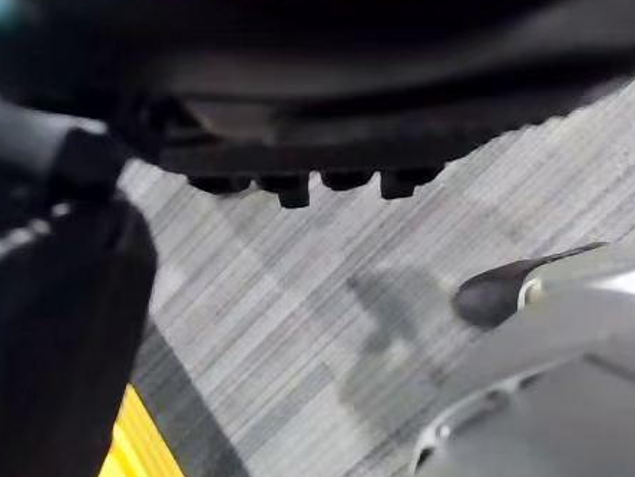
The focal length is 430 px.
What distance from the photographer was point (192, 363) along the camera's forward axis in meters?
0.67

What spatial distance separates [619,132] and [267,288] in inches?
18.89

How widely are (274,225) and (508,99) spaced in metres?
0.60

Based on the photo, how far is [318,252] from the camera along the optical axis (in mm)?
634

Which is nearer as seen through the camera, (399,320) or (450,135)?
(450,135)

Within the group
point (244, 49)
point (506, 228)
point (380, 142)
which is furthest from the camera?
point (506, 228)

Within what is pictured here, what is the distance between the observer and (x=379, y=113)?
64mm

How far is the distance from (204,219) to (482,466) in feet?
1.97

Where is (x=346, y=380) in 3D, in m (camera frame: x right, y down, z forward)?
(0.040, 0.199, 0.598)

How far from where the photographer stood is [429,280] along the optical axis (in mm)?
585

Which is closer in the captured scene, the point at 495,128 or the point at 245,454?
the point at 495,128

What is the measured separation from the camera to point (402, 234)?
1.979ft

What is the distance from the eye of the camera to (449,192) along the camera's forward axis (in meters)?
0.59

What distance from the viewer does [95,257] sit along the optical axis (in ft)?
0.16

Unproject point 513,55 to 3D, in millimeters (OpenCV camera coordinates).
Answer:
(24, -23, 59)

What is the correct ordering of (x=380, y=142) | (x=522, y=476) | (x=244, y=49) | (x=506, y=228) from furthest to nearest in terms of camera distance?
1. (x=506, y=228)
2. (x=522, y=476)
3. (x=380, y=142)
4. (x=244, y=49)

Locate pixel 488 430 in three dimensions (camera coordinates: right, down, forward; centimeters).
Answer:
(7.0, 8.0, 18.3)

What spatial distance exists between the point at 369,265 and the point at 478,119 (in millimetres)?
545

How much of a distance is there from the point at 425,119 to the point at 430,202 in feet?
1.80

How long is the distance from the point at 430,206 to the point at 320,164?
21.31 inches

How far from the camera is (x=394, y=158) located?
0.08 m

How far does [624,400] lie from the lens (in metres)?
0.16

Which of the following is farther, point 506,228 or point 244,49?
point 506,228
